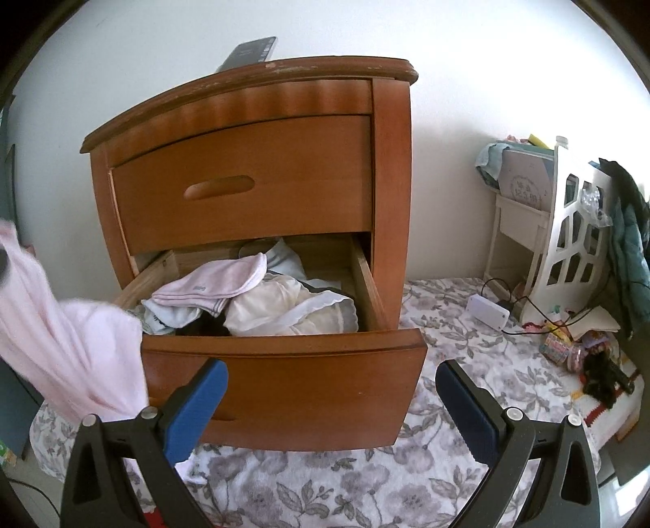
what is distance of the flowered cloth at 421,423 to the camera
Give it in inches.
around 13 in

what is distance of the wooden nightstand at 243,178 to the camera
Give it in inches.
around 11 in

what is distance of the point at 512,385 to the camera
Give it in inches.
around 14 in

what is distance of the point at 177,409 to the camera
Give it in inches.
around 3 in

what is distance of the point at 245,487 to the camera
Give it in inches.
around 10 in

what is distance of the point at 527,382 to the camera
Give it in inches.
around 14 in

